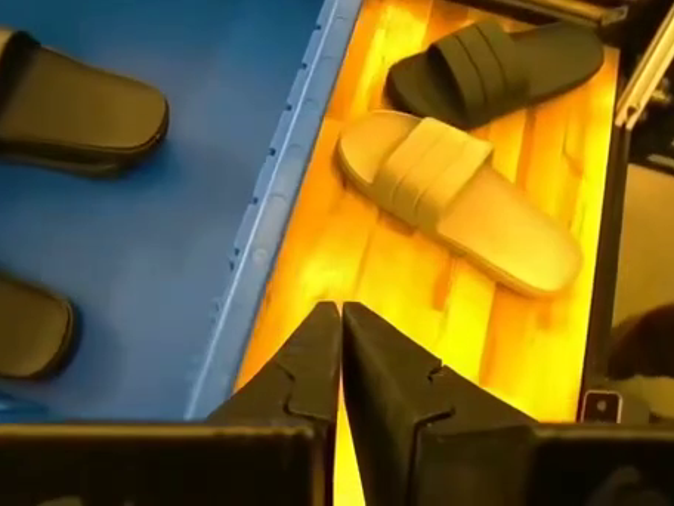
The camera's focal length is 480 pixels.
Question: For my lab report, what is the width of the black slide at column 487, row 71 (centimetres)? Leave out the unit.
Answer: 9.7

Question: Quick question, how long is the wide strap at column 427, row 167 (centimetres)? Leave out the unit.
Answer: 9.7

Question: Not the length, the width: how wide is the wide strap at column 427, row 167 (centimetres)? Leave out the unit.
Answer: 6.9

